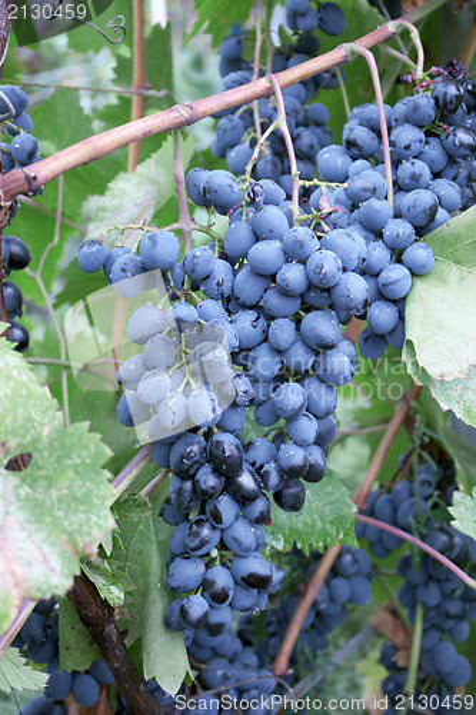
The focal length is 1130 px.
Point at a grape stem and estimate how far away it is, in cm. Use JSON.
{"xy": [333, 551], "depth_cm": 59.1}
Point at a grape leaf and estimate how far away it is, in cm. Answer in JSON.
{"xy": [147, 597], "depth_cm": 44.5}
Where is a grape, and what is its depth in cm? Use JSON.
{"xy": [129, 275], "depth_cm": 41.7}
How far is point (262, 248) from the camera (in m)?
0.407
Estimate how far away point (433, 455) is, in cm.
61.5
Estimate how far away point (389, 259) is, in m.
0.441
